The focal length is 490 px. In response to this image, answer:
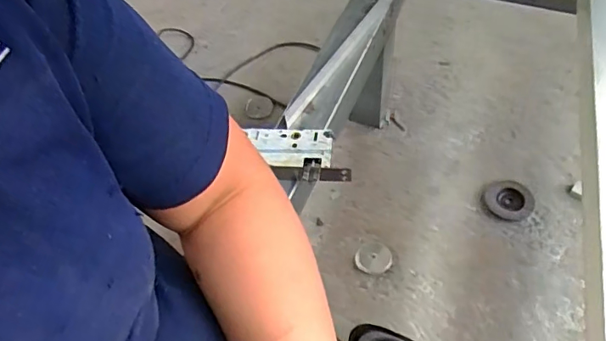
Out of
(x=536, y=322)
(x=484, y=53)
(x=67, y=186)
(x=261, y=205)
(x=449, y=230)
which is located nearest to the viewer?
(x=67, y=186)

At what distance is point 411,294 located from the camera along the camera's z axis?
0.955m

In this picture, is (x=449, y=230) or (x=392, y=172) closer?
(x=449, y=230)

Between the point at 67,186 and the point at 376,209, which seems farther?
the point at 376,209

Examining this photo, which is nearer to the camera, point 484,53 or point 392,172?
point 392,172

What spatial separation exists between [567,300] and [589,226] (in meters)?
0.172

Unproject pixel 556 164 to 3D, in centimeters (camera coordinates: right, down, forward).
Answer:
(56.3, -1.2, 109.0)

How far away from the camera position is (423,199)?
1074mm

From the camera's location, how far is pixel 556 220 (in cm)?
102.1

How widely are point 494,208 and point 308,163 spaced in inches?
20.35

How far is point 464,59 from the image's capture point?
1298 mm

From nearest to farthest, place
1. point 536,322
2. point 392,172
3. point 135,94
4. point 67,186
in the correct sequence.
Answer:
point 67,186 < point 135,94 < point 536,322 < point 392,172

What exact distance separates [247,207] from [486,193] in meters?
0.829

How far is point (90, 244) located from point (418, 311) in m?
0.801

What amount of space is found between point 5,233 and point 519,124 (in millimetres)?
1174

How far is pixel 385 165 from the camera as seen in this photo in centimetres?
115.0

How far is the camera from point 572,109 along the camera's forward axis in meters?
1.152

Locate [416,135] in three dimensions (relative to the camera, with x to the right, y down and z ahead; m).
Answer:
(0.267, -0.083, 1.158)

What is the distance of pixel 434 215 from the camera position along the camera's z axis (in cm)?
104.6

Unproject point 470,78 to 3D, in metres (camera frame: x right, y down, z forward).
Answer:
(0.433, -0.238, 1.266)

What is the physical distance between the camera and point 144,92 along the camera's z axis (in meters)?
0.286

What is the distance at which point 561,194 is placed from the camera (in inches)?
41.40

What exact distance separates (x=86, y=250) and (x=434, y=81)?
1156 mm
